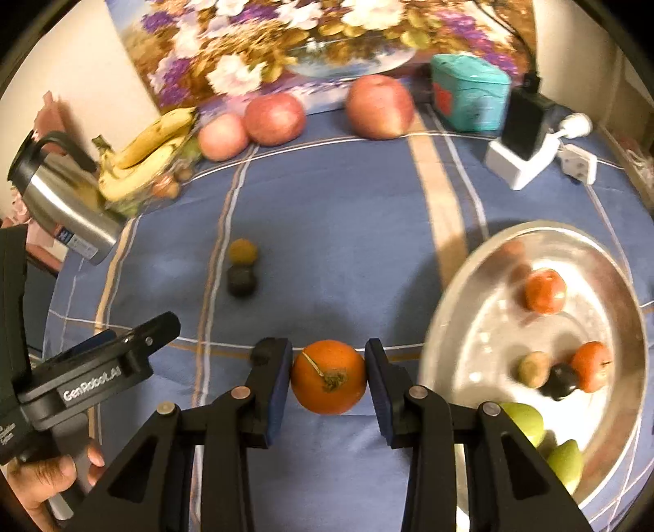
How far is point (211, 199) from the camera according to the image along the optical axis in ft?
0.88

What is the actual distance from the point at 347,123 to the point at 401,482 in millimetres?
363

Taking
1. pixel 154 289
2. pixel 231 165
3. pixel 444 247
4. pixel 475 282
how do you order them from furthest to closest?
pixel 231 165, pixel 154 289, pixel 444 247, pixel 475 282

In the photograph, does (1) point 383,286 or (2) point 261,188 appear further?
(2) point 261,188

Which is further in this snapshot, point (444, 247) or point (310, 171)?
point (310, 171)

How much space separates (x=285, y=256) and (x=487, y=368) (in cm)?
17.9

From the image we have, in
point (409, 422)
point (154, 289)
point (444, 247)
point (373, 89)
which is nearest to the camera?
point (409, 422)

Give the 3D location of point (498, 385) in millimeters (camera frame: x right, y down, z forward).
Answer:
(118, 72, 131)

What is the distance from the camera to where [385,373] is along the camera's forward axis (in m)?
0.09

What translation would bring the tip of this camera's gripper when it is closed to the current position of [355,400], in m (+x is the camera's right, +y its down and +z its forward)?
(0.013, 0.021, -0.019)

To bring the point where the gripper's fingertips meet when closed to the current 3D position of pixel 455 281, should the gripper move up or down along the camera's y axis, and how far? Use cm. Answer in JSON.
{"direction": "up", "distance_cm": 3.6}

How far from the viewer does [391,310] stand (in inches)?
6.70

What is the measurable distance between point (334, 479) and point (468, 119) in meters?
0.36

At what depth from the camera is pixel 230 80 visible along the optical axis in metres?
0.25

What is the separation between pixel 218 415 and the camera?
0.06 m

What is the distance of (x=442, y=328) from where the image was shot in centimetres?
13.0

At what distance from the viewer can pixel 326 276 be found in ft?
0.63

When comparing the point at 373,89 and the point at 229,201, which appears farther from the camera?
the point at 229,201

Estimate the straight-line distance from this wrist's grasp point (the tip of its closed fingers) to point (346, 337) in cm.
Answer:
4.4

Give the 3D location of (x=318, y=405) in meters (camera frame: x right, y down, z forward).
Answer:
(-0.003, 0.058, 0.107)

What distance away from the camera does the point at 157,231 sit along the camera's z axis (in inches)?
10.95

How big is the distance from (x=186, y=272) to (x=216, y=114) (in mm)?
253

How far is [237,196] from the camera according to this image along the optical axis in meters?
0.26

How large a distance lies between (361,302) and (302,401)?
8.8cm

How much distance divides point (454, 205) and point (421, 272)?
2.72 inches

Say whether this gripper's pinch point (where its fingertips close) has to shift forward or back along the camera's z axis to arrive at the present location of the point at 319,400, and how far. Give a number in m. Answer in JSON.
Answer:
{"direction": "back", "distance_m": 0.024}

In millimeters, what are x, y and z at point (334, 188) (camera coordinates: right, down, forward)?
(9, -87, 224)
